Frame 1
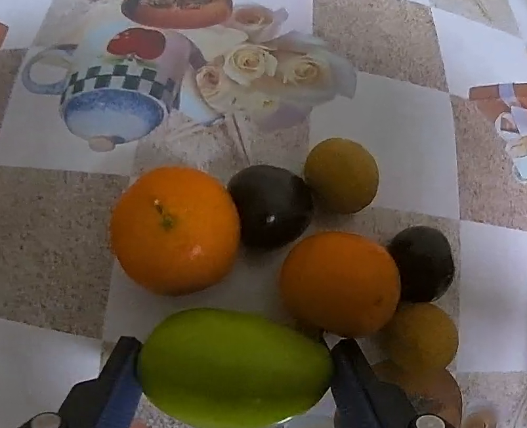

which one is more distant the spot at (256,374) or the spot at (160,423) The spot at (160,423)
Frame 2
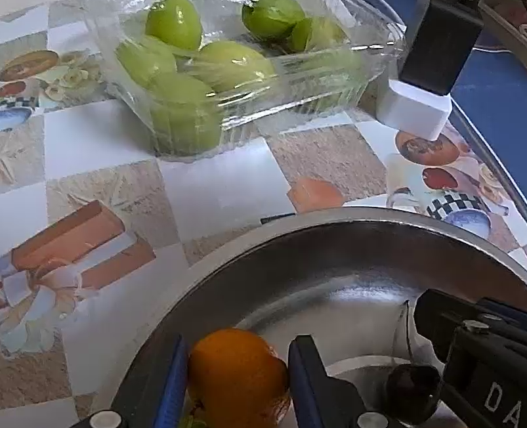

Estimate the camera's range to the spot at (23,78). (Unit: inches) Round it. 10 inches
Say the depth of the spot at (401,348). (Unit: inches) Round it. 7 inches
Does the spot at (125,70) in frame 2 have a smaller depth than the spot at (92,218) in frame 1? No
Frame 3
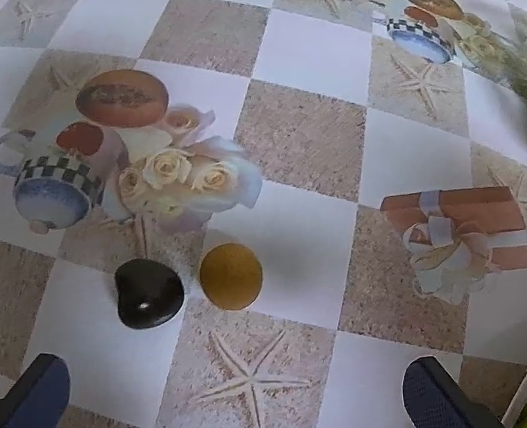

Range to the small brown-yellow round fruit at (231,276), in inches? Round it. 6 inches
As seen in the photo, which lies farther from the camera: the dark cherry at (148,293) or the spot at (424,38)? The spot at (424,38)
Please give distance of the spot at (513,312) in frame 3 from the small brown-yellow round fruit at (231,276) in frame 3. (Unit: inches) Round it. 6 inches
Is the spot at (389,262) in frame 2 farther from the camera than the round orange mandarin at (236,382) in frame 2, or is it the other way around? The spot at (389,262) in frame 2
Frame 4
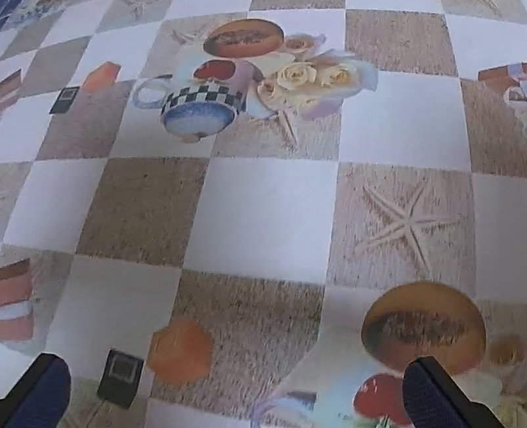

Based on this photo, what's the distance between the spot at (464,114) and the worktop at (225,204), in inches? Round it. 5 inches
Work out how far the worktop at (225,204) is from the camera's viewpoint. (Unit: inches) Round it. 8 inches
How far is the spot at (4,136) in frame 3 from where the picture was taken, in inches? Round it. 7 inches
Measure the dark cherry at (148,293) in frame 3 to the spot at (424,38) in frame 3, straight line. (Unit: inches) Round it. 9 inches
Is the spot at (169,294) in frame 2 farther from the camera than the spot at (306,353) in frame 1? Yes
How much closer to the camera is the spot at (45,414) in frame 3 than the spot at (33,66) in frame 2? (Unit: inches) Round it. 7 inches
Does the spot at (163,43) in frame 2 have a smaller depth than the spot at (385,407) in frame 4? No
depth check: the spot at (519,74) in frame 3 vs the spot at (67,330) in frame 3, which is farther The spot at (519,74) in frame 3
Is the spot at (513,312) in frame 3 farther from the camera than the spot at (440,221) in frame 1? Yes
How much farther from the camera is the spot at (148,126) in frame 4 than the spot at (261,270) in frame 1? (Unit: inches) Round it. 3 inches
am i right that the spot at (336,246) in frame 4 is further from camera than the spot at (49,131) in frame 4 No
